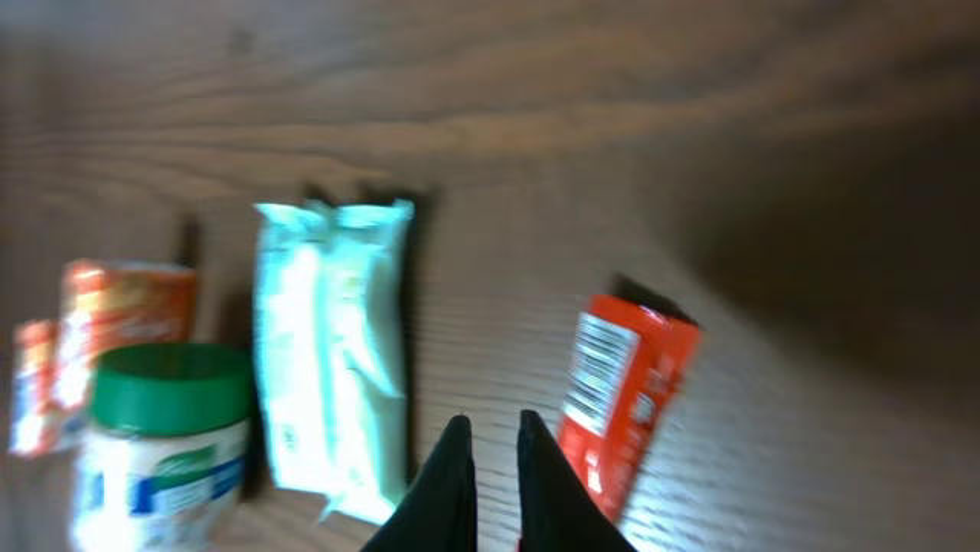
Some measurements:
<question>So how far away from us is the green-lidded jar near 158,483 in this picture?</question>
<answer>20.7 cm</answer>
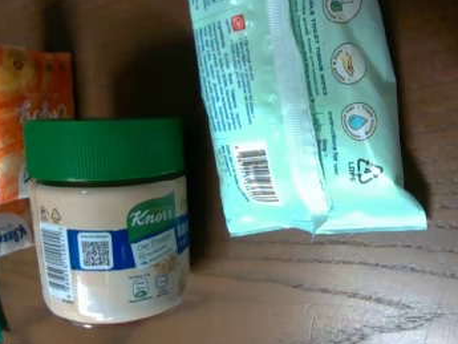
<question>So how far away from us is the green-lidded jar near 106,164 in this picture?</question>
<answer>15.9 cm</answer>
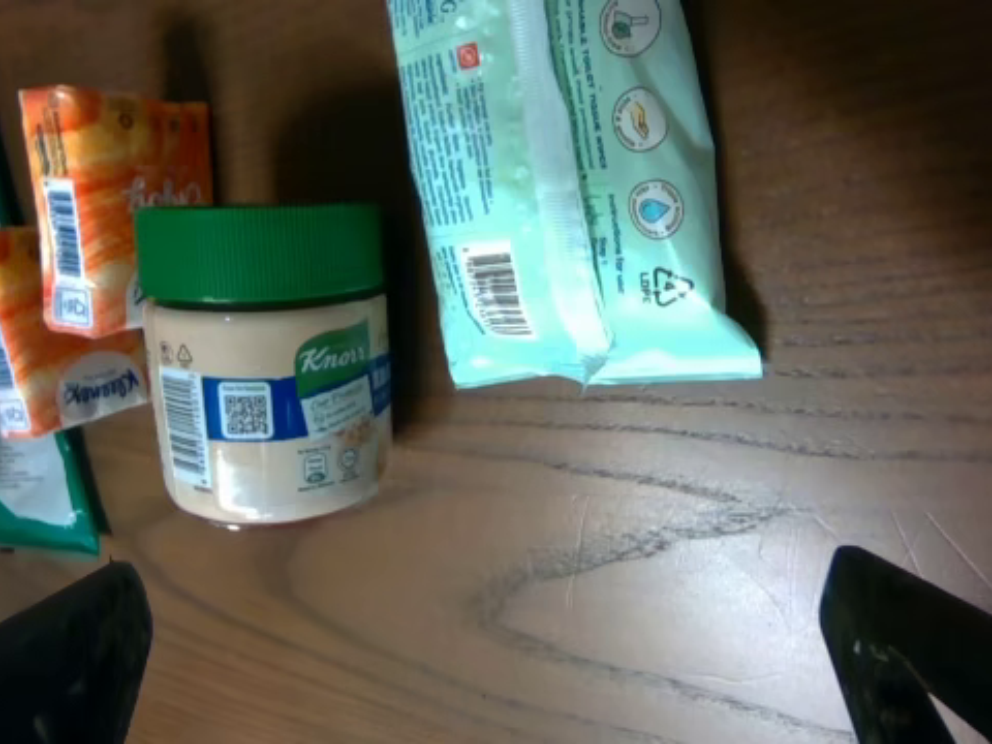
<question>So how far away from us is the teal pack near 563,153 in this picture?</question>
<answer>15.1 cm</answer>
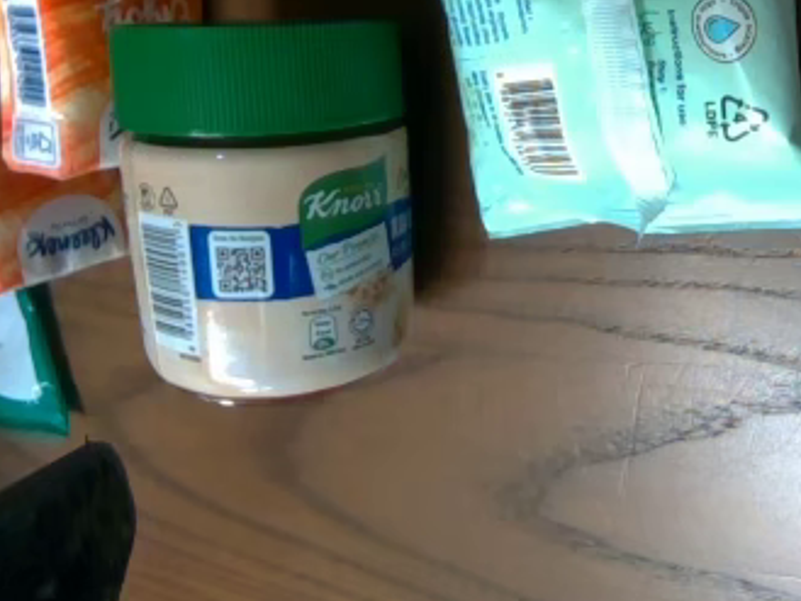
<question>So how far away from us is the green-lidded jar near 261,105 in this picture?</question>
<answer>15.9 cm</answer>
